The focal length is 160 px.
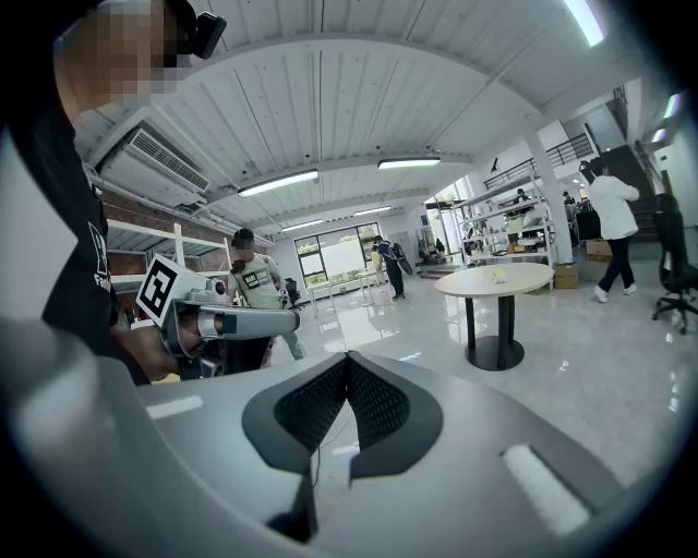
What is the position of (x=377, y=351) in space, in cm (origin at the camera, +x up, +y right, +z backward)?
(-100.2, 37.6, -204.1)

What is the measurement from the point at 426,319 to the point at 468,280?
1453 millimetres

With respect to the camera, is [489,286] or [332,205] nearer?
[489,286]

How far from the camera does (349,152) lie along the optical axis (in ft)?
7.718

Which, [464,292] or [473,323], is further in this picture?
[473,323]

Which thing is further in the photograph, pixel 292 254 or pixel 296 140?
pixel 292 254

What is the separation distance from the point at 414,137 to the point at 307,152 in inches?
69.92

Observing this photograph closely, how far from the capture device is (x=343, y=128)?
5.855ft

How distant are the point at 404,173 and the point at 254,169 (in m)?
3.168

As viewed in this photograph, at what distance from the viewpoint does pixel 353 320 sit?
336.6 centimetres

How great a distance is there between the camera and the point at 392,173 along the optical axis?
338.1cm

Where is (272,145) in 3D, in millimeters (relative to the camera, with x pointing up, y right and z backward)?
(1743, -1033, -1764)

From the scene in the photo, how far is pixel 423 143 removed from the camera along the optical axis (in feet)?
7.676

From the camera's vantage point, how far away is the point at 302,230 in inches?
207.50

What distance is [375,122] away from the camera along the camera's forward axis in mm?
1766

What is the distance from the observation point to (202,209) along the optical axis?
6.756 ft

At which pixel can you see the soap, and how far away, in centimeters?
(498, 277), 92.6 centimeters

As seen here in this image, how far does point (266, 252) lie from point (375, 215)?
13.000ft
